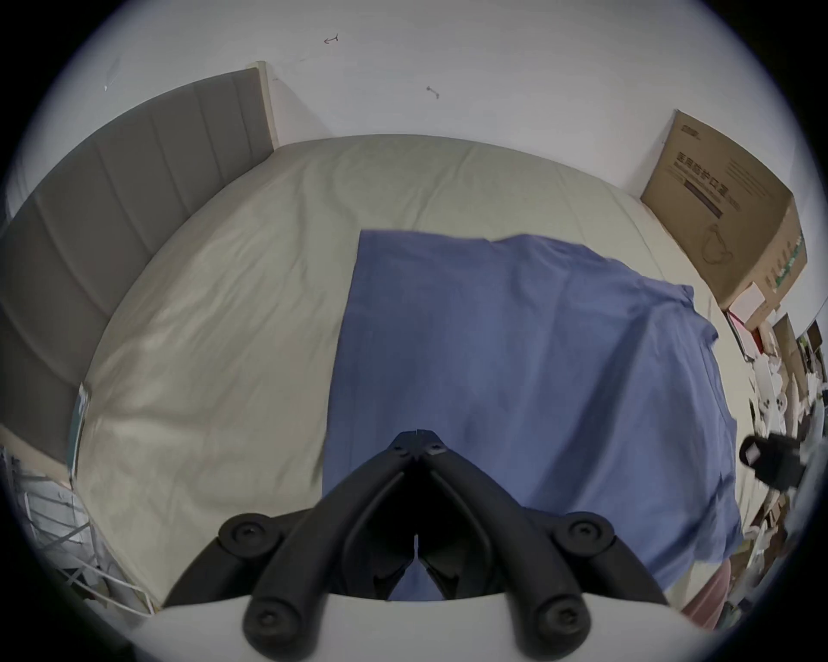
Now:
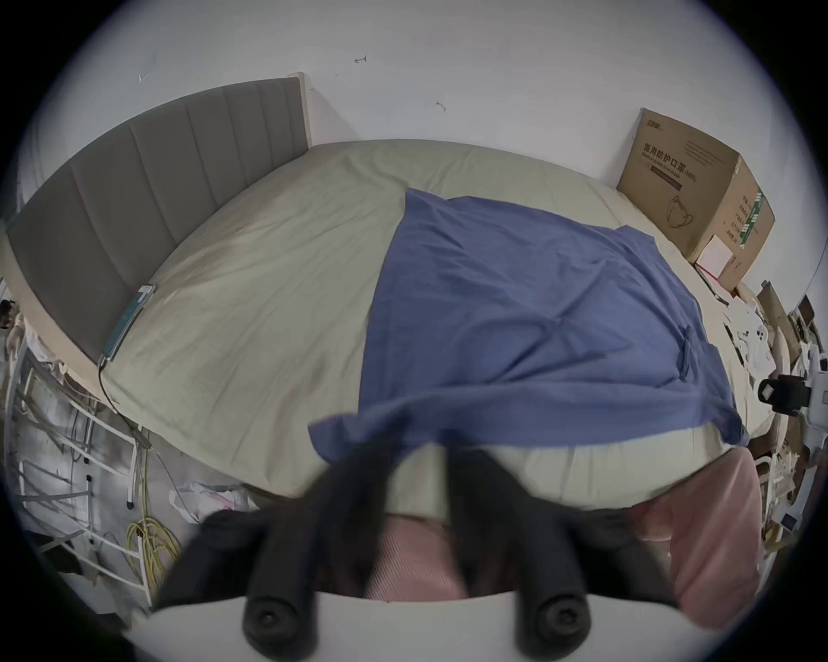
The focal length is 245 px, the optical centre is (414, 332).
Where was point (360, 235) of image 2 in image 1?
[269, 370]
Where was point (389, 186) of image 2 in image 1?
[339, 228]
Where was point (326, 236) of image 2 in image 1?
[227, 366]
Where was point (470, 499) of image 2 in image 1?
on the gripper
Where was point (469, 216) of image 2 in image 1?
[455, 312]
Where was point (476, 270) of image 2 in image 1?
hidden
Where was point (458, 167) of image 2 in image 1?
[449, 183]
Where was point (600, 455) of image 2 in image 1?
out of view
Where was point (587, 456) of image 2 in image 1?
out of view
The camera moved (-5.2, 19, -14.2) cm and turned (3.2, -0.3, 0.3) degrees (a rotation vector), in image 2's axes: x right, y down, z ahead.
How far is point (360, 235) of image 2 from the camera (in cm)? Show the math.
Match in image 1: (269, 370)
Lens distortion: too large to triangulate
Estimated depth ≈ 33.8 cm
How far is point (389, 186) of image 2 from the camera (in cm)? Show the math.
Match in image 1: (339, 228)
Lens distortion: too large to triangulate
Estimated depth ≈ 45.8 cm
